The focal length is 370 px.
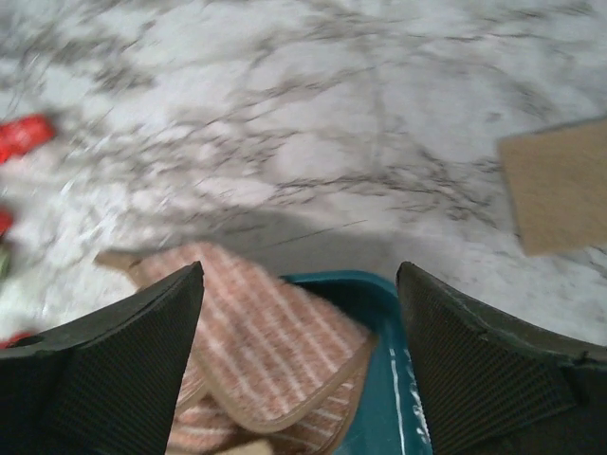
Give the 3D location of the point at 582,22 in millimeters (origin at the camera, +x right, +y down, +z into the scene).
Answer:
(246, -184, 328)

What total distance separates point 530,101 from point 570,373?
340 millimetres

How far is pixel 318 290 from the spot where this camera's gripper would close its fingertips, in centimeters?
12.7

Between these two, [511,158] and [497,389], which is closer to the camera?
[497,389]

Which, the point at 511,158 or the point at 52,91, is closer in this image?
the point at 511,158

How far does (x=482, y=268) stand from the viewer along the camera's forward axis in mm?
304

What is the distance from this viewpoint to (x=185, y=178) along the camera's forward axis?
1.130ft

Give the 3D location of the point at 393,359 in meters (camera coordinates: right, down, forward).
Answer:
(0.070, 0.103, 0.295)

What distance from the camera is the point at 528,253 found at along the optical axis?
30.0cm

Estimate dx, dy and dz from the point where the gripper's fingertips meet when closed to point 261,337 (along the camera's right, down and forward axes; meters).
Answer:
(-0.023, 0.052, 0.092)

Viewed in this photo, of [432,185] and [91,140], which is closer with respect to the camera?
[432,185]

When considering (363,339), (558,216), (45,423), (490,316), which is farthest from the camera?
(558,216)

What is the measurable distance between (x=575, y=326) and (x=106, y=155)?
0.436 meters

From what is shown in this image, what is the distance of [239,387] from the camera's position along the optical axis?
0.227m

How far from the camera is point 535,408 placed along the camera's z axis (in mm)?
61

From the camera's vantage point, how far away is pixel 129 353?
0.281 feet

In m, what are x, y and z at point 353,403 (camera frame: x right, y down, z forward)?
(0.037, 0.136, 0.291)

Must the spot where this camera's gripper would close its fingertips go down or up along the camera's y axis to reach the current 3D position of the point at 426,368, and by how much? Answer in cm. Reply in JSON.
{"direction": "down", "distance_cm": 2.4}

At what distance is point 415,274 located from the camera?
0.416 feet

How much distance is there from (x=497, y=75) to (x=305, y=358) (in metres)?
0.293

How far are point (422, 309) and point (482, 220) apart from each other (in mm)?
227

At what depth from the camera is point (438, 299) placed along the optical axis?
10.3cm

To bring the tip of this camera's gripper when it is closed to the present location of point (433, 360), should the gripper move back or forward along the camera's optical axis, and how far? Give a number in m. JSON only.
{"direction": "back", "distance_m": 0.042}

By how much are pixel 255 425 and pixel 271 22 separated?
0.350 m

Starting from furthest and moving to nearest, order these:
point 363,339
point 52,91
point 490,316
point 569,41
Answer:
point 52,91 > point 569,41 > point 363,339 > point 490,316

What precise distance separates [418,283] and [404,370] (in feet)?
0.651

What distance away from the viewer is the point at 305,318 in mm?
251
